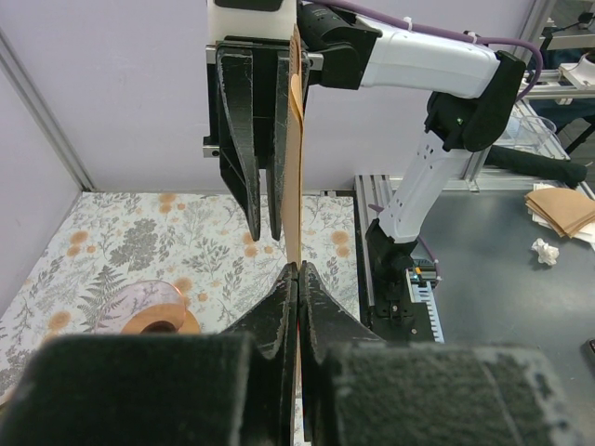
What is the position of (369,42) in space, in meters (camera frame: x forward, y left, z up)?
(0.333, -0.061, 0.168)

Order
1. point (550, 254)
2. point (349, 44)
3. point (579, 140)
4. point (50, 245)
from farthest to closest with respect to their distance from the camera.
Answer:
point (579, 140), point (50, 245), point (550, 254), point (349, 44)

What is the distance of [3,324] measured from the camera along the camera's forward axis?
27.65 inches

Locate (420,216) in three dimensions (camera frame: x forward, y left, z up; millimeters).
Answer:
(598, -193, 12)

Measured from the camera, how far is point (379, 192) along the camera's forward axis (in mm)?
921

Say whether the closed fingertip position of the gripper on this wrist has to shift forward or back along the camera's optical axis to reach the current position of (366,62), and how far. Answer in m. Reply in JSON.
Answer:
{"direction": "forward", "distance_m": 0.198}

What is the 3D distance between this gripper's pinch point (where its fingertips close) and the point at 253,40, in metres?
0.176

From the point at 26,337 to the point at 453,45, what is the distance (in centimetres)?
85.1

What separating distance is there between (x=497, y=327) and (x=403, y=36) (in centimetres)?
56.5

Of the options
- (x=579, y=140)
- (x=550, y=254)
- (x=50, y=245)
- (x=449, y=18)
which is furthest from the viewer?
(x=579, y=140)

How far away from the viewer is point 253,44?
24.5 cm

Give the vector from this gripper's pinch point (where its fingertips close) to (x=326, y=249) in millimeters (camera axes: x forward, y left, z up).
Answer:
(662, -55, -37)

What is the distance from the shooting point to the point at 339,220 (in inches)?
34.18

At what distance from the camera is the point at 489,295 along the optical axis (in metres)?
0.724

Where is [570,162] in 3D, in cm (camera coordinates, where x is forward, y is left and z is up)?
(94.2, -69.9, 16.2)

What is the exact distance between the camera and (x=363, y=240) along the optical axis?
823mm

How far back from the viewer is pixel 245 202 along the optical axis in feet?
0.890

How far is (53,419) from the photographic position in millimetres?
29

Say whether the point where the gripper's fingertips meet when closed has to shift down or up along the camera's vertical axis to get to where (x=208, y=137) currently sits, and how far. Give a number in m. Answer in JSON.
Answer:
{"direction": "up", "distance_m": 0.090}

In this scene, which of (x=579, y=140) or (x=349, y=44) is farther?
(x=579, y=140)

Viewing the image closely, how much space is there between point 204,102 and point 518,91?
0.622m

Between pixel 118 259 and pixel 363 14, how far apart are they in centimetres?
70.7

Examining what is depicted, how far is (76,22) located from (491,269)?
963 mm

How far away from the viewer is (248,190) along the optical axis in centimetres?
24.7

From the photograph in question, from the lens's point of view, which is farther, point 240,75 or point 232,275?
point 232,275

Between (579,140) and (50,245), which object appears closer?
(50,245)

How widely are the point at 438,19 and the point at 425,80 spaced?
1.219ft
